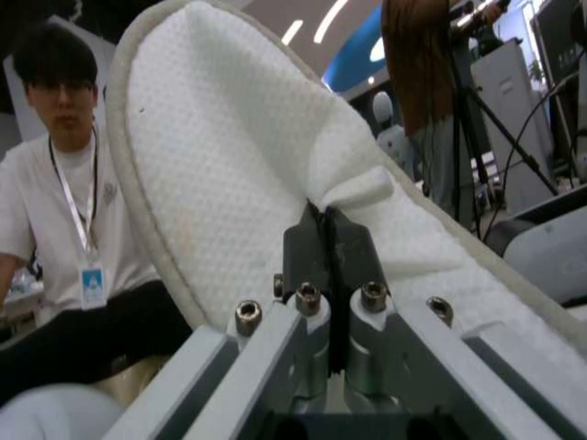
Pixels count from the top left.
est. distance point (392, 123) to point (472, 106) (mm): 793
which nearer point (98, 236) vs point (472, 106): point (98, 236)
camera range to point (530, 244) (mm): 639
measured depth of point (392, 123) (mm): 2278
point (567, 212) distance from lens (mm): 667
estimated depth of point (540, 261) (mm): 619
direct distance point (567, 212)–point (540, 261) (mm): 134
